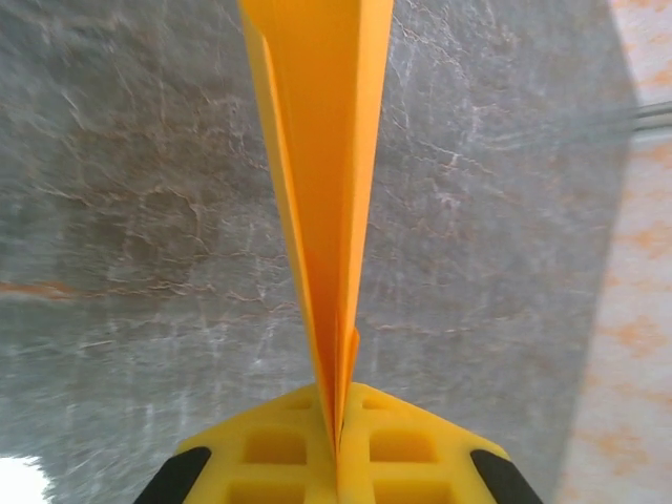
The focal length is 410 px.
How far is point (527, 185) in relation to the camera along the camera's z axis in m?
0.362

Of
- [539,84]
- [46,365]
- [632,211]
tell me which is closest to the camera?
[46,365]

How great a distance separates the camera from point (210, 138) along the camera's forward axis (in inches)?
6.59

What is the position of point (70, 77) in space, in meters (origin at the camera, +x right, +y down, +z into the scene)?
(-0.089, -0.057, 0.134)

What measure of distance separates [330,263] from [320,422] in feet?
0.094

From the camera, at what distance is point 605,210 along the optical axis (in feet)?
1.687

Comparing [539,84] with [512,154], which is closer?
[512,154]

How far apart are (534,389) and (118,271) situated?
0.391m

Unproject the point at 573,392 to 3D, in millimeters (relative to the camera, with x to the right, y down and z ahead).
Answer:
(271, 167, 473)

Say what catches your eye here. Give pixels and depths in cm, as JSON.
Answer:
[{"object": "paper plane", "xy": [327, 158], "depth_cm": 6.3}]

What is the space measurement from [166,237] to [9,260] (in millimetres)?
48

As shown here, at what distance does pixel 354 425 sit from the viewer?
2.73 inches

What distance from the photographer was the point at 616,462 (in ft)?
1.569

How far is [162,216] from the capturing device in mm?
157

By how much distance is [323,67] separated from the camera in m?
0.061

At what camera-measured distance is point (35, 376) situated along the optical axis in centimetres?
13.3

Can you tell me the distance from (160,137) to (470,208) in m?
0.220

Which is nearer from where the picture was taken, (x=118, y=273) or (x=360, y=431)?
(x=360, y=431)
